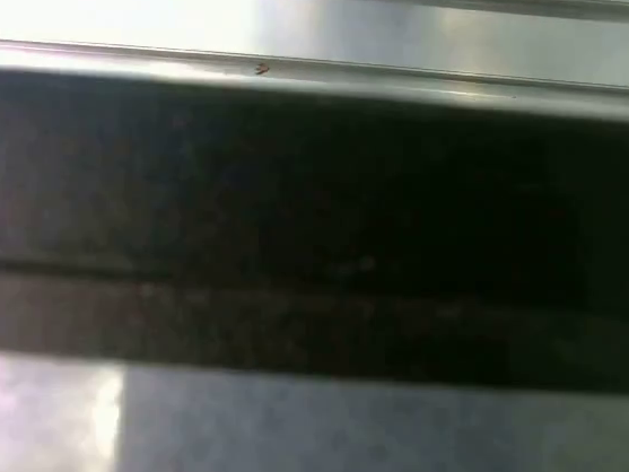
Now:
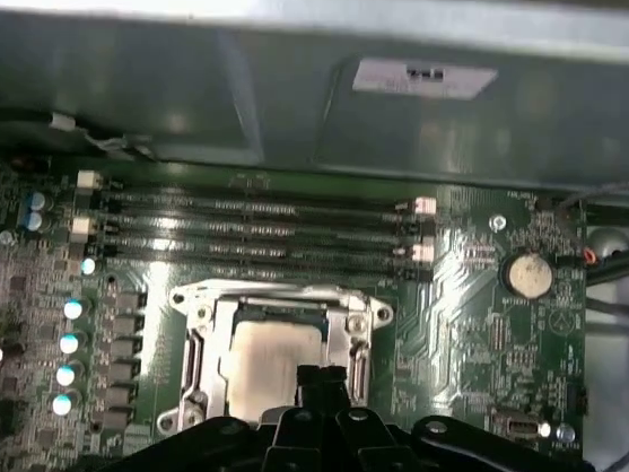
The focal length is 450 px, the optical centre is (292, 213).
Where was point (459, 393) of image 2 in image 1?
out of view
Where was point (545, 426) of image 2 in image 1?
out of view
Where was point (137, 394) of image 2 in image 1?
out of view
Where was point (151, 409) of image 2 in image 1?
out of view
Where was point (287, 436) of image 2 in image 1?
on the gripper
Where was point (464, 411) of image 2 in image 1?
out of view
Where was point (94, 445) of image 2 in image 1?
out of view
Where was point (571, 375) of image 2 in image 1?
out of view
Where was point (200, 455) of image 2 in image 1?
on the gripper
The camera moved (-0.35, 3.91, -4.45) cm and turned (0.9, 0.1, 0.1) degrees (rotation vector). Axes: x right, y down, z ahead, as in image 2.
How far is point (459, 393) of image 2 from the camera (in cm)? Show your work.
In image 1: out of view, so can't triangulate
Depth ≈ 20.4 cm
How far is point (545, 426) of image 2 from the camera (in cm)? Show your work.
In image 1: out of view, so can't triangulate
Depth ≈ 19.2 cm
